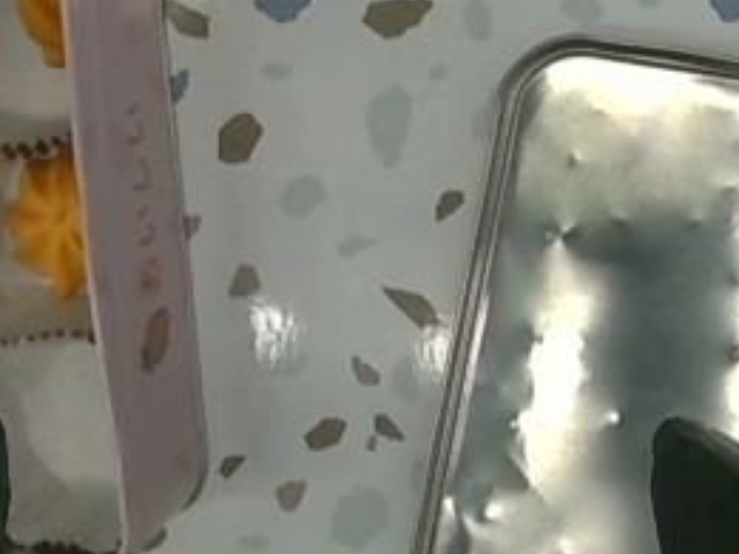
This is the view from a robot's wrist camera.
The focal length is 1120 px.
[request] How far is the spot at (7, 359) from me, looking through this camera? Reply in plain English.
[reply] Maybe 13.0 inches.
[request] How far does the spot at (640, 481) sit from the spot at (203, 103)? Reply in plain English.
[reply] About 6.5 inches.
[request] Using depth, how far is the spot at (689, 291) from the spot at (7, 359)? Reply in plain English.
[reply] My estimate is 7.8 inches.
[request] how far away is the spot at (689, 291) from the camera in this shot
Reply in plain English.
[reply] It's about 12.0 inches away.
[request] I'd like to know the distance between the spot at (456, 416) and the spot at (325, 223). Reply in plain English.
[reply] approx 2.6 inches
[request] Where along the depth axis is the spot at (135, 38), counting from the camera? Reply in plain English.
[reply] 11.9 inches from the camera.
